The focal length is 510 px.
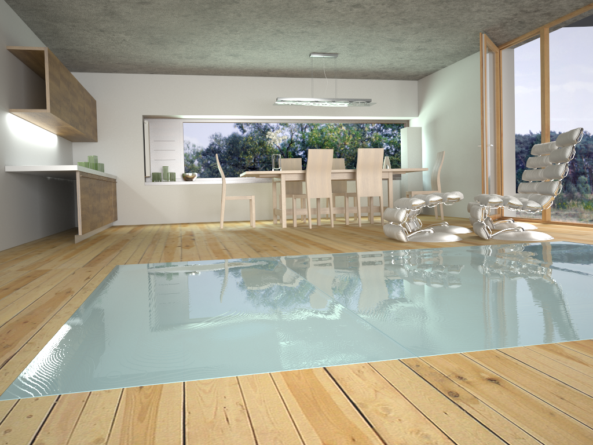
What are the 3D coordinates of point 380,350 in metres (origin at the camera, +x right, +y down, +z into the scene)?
(0.25, 0.43, 1.56)

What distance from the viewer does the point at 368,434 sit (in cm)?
103

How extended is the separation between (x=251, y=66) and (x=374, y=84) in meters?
2.42

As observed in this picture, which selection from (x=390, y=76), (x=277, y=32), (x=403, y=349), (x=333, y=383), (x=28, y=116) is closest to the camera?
(x=333, y=383)

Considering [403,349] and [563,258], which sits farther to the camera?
[563,258]

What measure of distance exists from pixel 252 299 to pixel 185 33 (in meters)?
4.85

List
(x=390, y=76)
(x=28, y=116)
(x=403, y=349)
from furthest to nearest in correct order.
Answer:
(x=390, y=76), (x=28, y=116), (x=403, y=349)

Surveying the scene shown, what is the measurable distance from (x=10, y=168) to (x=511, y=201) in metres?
4.69

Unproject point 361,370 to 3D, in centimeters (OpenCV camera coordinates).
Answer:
(17, 44, 139)

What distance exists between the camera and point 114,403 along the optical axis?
1.21 meters

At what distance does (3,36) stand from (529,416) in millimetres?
5608

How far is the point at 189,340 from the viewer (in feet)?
5.62

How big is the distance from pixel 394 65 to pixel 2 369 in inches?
302

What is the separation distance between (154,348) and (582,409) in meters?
1.19

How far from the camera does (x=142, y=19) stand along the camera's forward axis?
577cm

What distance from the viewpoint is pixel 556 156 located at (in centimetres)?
464

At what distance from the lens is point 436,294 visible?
2.36m

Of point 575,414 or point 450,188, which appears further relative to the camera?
point 450,188

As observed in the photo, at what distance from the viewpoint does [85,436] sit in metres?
1.05

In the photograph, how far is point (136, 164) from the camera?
27.4ft

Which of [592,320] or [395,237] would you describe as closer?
[592,320]

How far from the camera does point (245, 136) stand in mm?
9174

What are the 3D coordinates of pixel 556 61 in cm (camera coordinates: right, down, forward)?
(313, -175, 617)
